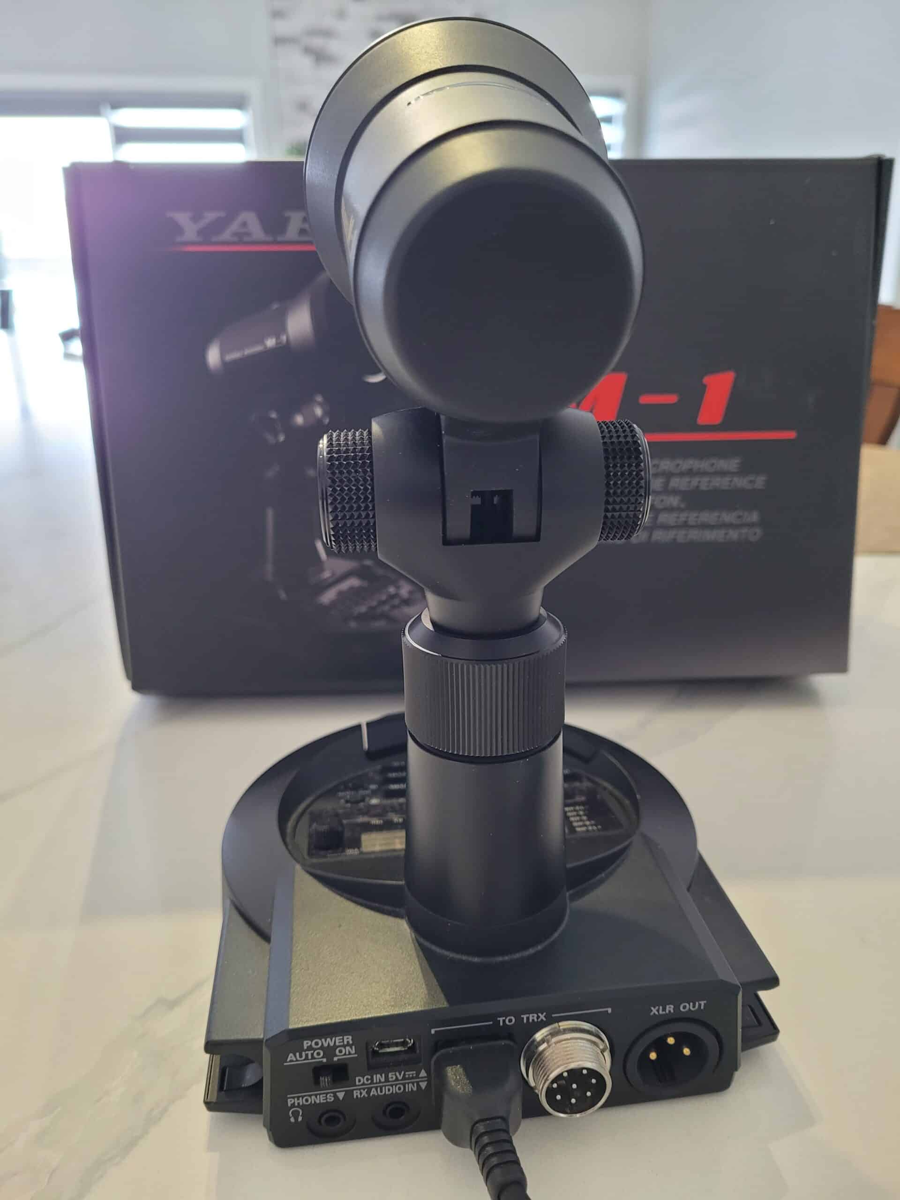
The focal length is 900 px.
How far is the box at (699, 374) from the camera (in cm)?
43.2
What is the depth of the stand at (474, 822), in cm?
24.6
